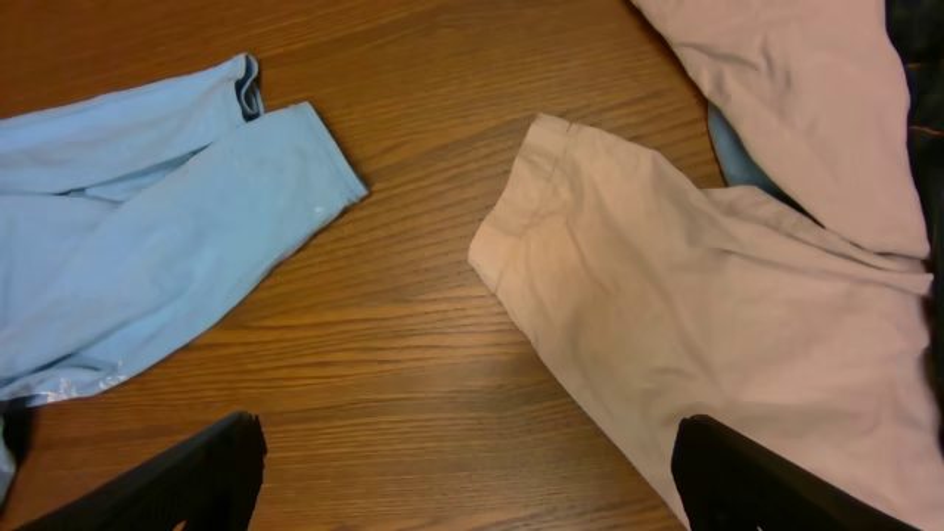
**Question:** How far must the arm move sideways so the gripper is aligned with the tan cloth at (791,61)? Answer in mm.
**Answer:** right 195

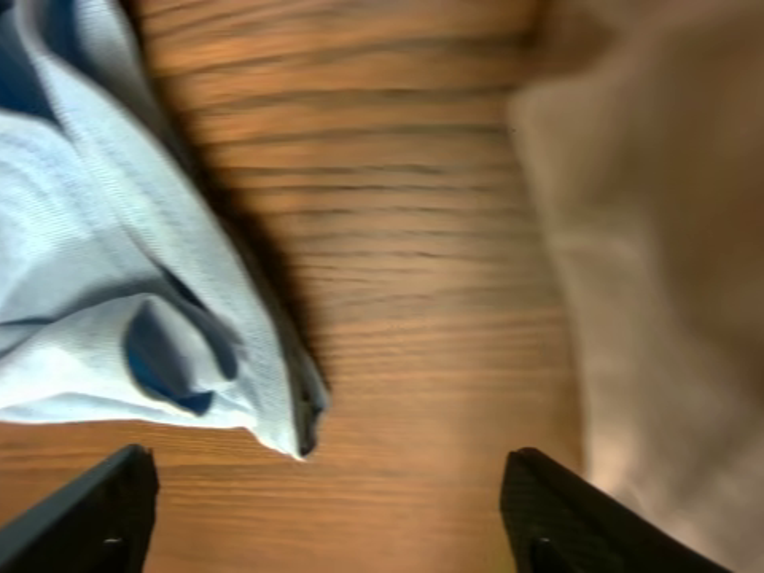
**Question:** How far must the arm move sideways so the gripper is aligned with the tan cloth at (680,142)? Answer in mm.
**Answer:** right 61

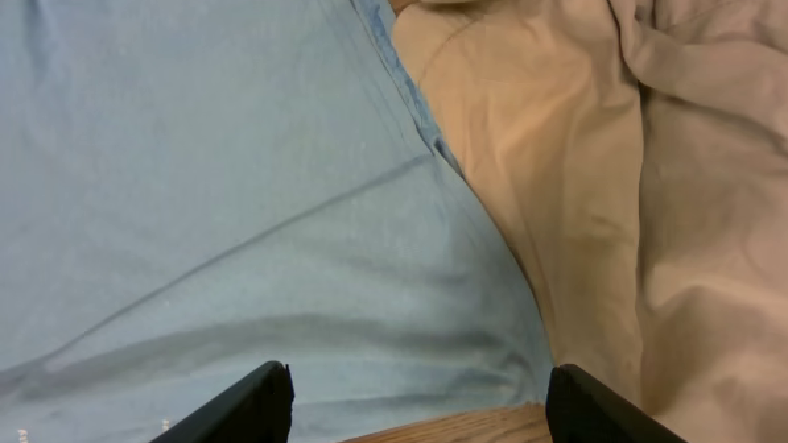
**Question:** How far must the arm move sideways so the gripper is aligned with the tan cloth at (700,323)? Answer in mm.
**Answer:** right 116

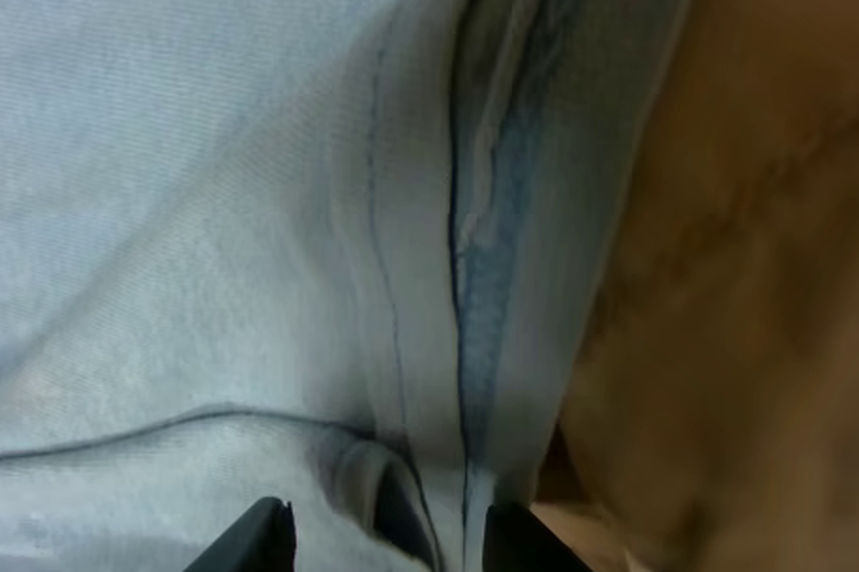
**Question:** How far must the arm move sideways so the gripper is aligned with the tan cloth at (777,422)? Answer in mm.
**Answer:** right 56

